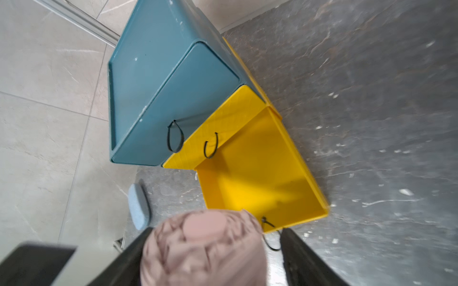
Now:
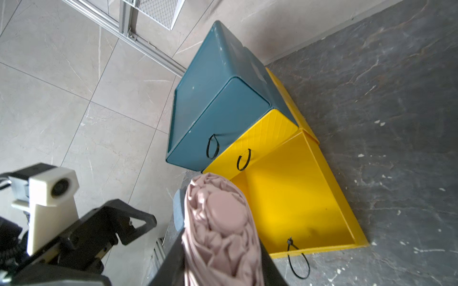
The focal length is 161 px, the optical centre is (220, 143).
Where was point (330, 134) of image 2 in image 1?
[291, 108]
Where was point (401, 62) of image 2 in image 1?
[348, 36]
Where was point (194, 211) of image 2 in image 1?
moved
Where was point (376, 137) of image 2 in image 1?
[331, 109]
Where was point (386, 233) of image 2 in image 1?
[341, 195]
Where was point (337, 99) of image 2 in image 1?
[295, 73]
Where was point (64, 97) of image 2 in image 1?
out of view
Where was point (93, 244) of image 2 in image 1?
moved
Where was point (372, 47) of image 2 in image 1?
[323, 19]
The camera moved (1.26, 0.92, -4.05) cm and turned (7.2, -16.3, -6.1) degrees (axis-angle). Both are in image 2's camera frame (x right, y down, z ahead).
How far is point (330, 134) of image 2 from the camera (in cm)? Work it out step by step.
Match in image 1: (291, 108)
Lens distortion: small
Corrected for the turn = (291, 108) rotated by (-7.2, 16.3, 6.1) degrees = (356, 136)
Disparity in x = 356 - 330 = 26 px
Pixels from centre = 356 - 220 = 136 px
Depth = (focal length * move right - pixels from centre * move ahead) / disparity = (161 * 1.26 - 136 * (-4.05)) / 26 = (202.86 - (-550.8)) / 26 = 753.66 / 26 = 29.0 cm
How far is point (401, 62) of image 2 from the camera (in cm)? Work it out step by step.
Match in image 1: (348, 36)
Lens distortion: small, but non-square pixels can throw off triangulation
Estimated depth ≈ 24.7 cm
